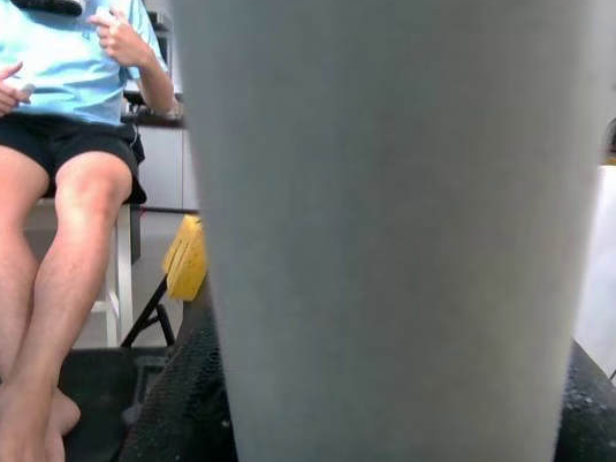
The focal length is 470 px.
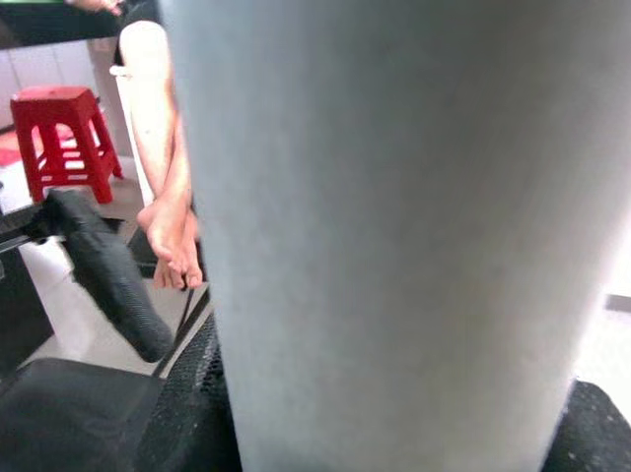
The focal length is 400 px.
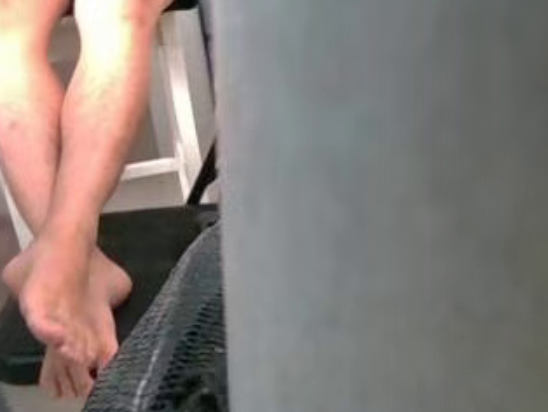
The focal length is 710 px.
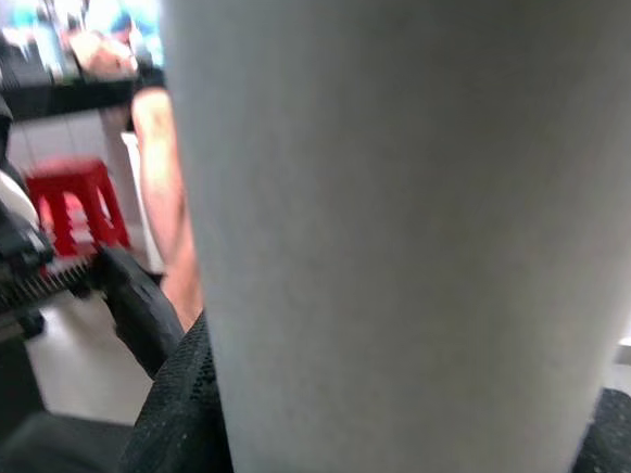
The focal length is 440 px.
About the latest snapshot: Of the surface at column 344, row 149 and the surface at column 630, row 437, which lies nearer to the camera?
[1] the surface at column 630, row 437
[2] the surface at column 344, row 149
[2]
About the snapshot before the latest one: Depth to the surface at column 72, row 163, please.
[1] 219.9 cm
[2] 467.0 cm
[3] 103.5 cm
[3]
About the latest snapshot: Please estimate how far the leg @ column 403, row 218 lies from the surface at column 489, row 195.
0.9 cm
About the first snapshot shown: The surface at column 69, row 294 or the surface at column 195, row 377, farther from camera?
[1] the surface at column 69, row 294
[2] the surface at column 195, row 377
[1]
